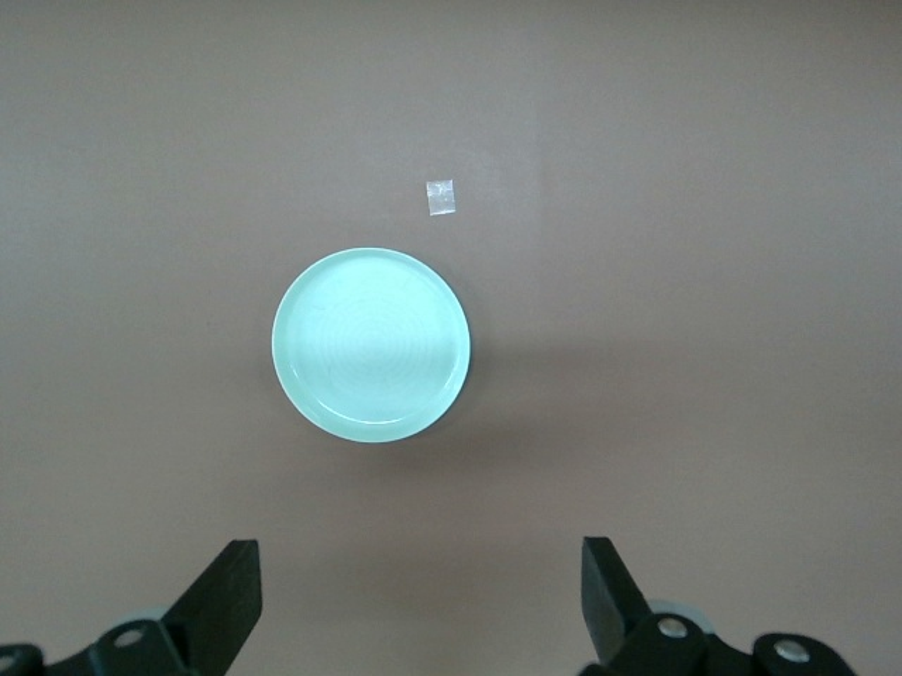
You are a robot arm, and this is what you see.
The up/down offset of the small pale scrap at (443, 196) from the tool axis, in the gripper's frame, is 167 mm up.
